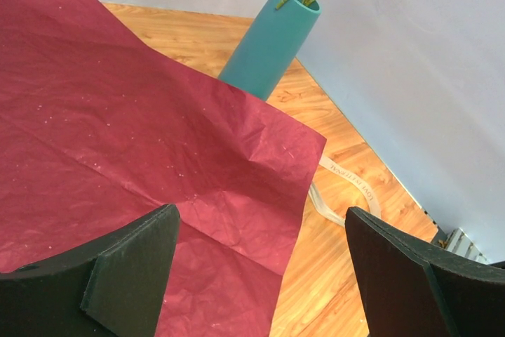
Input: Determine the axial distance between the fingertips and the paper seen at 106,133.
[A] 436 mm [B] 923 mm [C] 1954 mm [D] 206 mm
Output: [D] 206 mm
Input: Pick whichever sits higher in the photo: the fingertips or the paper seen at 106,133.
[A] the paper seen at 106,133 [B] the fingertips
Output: [A] the paper seen at 106,133
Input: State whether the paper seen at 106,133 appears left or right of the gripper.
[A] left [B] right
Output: [A] left
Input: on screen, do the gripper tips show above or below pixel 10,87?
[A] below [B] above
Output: [A] below
